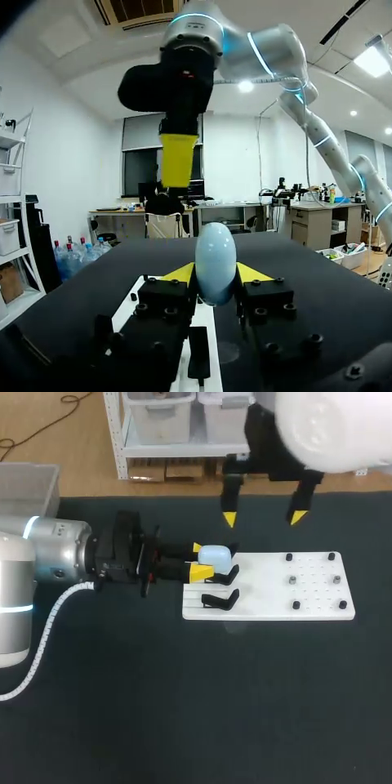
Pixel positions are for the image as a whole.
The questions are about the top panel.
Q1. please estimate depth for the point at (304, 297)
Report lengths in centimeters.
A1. ~21.7 centimeters

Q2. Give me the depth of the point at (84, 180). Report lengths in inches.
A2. ~89.8 inches

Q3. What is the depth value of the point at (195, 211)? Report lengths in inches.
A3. ~97.0 inches

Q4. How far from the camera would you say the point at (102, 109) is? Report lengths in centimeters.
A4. ~246.7 centimeters

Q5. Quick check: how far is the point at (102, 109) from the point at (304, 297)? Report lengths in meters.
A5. ~3.399 meters

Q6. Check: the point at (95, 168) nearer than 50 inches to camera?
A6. no

